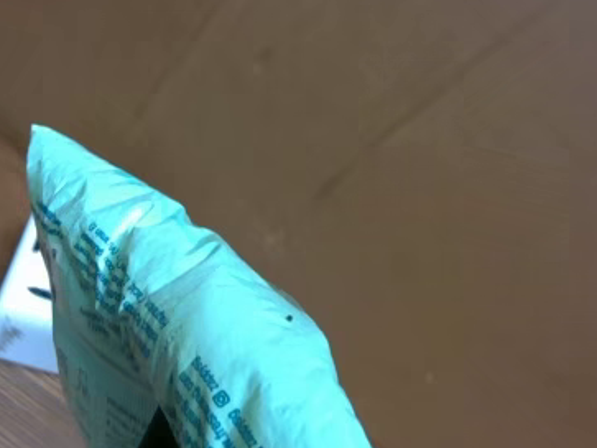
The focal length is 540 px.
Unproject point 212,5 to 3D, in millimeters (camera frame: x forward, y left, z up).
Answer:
(360, 59, 148)

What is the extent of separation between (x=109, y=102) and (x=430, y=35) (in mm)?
253

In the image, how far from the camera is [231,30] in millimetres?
366

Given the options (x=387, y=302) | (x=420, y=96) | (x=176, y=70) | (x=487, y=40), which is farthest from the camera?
(x=387, y=302)

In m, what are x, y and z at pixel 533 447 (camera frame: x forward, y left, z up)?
(0.482, -0.204, -0.195)

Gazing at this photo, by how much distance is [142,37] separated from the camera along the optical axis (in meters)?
0.387

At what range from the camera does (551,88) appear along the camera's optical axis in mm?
328

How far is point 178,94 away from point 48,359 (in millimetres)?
217

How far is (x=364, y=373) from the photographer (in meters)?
0.499

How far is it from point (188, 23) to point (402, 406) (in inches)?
14.98

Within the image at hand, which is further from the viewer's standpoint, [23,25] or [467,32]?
[23,25]

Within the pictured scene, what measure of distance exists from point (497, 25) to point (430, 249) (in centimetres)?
16.3

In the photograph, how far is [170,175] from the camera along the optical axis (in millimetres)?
446

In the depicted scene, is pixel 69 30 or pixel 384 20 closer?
pixel 384 20

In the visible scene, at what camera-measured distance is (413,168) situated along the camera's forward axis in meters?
0.380

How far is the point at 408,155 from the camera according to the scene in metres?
0.376

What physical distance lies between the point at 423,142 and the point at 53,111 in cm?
31.0

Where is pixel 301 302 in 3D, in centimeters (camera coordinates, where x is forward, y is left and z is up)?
(47.5, -0.2, -6.9)

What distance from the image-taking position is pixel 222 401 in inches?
2.77

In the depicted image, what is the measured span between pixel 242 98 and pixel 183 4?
0.249 feet

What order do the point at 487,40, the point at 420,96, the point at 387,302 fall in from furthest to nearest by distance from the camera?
1. the point at 387,302
2. the point at 420,96
3. the point at 487,40

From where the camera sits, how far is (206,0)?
14.14 inches
